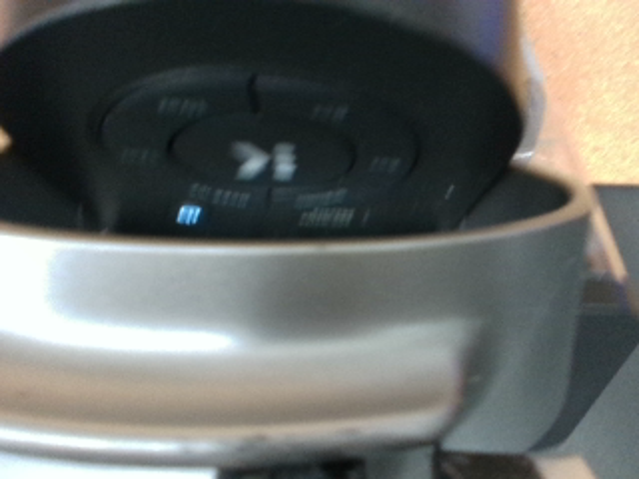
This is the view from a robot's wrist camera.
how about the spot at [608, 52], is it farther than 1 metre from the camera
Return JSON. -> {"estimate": false}
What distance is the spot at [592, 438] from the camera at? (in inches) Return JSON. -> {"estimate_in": 16.0}
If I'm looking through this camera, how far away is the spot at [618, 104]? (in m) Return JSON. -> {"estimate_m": 0.519}
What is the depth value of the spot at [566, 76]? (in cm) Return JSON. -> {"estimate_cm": 50.0}
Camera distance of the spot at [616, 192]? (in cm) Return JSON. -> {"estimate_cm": 58.3}
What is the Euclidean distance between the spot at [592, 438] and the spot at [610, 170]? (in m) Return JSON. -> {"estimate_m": 0.271}
